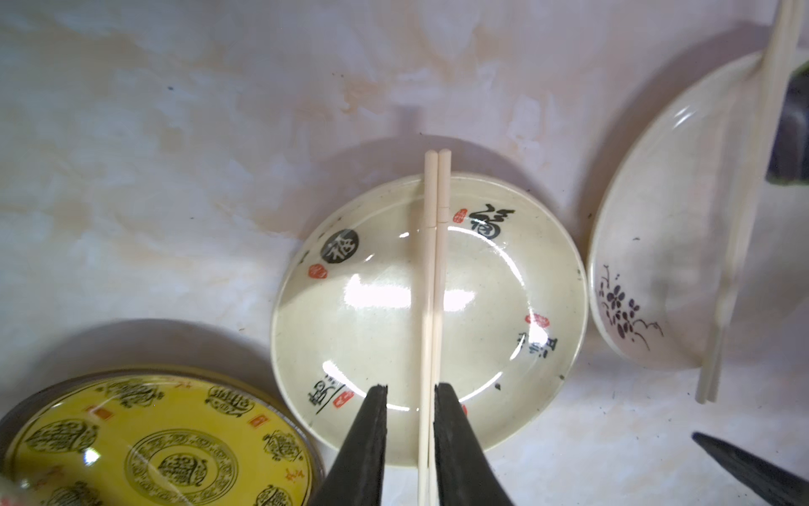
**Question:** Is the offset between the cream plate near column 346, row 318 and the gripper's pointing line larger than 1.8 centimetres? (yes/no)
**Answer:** yes

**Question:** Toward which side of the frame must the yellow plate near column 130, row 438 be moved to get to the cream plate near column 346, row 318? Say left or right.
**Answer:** right

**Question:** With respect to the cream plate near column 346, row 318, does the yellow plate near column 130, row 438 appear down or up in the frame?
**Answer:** down

